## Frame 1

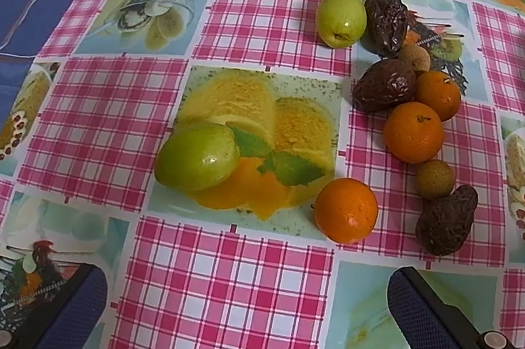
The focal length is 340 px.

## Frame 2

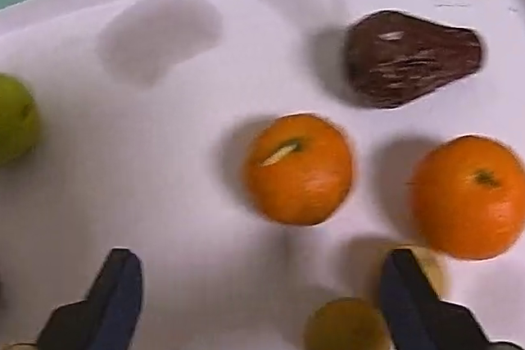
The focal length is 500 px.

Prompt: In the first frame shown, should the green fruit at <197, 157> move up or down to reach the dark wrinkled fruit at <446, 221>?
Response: down

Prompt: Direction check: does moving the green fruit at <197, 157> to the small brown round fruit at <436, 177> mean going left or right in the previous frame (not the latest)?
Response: right

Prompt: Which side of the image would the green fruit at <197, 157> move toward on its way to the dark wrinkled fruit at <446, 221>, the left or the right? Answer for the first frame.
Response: right

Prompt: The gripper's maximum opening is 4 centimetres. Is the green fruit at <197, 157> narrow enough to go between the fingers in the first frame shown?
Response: no

